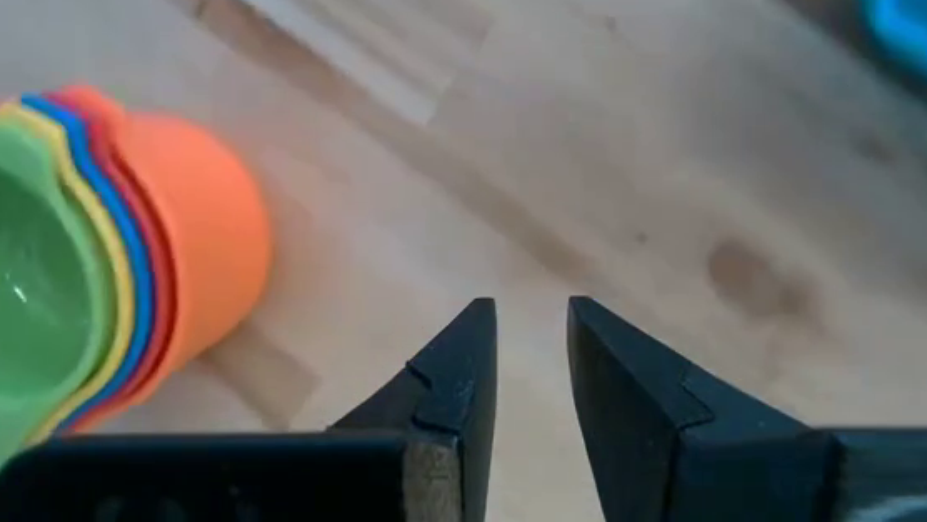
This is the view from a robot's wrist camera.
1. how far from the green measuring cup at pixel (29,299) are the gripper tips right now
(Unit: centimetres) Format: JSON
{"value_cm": 14.4}
